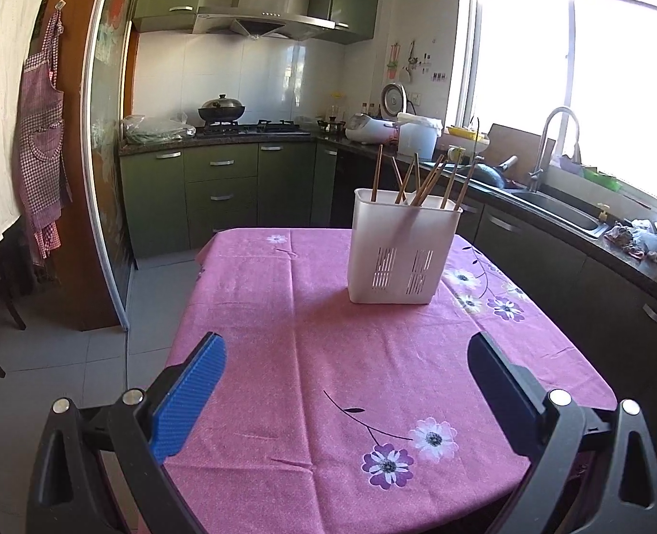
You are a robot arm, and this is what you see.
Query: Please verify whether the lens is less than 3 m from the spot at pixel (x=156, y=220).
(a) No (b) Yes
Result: (b) Yes
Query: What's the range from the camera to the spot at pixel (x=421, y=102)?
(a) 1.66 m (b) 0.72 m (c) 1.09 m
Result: (a) 1.66 m
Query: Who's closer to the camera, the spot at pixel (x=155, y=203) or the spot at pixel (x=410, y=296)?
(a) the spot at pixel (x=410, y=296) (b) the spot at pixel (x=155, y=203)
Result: (a) the spot at pixel (x=410, y=296)
